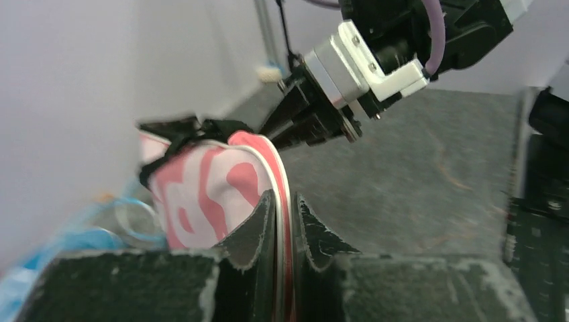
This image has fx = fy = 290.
Q: Tell me if the surface at (231, 206) is nearer to the camera than 120 mm.
A: Nope
Q: At what distance from the camera does the surface at (65, 150) appear?
A: About 572 mm
Q: If I'm looking through this camera, how far away is the surface at (115, 72)?
A: About 617 mm
Q: Report the depth value at the surface at (325, 149).
A: About 628 mm
